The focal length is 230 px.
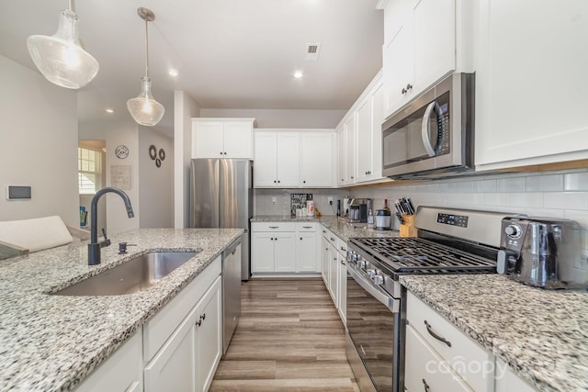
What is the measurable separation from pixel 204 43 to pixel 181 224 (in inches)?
92.5

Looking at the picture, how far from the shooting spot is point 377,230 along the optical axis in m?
2.36

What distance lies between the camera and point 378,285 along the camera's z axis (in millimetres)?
1176

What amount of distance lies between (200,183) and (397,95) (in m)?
2.79

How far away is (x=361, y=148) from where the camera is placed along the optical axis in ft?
8.28

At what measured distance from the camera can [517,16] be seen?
2.61ft

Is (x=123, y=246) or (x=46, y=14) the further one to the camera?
(x=46, y=14)

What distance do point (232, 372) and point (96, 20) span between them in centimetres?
309

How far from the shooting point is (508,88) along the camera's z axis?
84 cm

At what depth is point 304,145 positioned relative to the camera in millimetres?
3811

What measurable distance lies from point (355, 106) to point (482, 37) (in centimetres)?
181

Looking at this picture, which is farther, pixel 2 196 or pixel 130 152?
pixel 130 152

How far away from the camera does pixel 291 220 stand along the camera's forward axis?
3.47 metres

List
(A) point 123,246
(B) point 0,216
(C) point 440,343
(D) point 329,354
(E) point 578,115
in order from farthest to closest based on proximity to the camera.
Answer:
(B) point 0,216
(D) point 329,354
(A) point 123,246
(C) point 440,343
(E) point 578,115

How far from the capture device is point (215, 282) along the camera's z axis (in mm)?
1565

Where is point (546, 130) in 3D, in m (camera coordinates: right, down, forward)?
(0.77, -0.20, 0.72)

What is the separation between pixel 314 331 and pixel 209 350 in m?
1.03

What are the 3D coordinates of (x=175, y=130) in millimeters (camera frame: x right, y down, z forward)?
(-1674, -925, 3328)

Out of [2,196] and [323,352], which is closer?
[323,352]

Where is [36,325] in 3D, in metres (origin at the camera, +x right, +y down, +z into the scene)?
(-0.70, 0.35, 0.64)

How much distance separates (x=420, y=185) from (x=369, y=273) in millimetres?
1140

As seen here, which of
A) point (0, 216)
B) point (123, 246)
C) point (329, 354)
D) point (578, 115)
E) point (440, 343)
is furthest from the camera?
point (0, 216)

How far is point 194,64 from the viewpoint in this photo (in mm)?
2697
